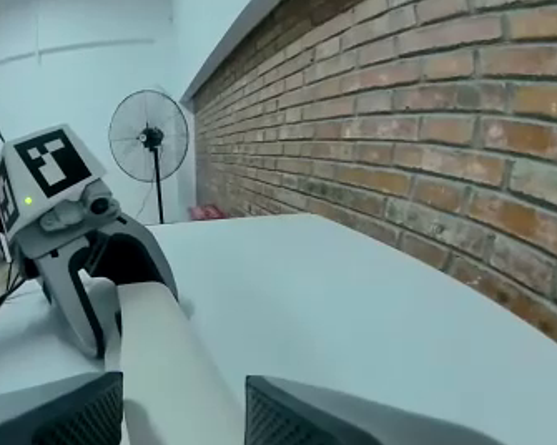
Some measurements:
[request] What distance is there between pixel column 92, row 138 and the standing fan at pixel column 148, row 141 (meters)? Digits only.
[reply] 0.79
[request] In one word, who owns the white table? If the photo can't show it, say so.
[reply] Unknown
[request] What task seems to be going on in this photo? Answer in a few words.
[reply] Can't tell for sure; possibly handling a pale object
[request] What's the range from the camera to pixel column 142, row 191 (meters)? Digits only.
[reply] 2.47
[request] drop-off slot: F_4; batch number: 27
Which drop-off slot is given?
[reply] F_4
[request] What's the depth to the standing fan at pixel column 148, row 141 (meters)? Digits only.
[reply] 1.97
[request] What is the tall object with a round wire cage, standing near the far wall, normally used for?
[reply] Moving air to cool people
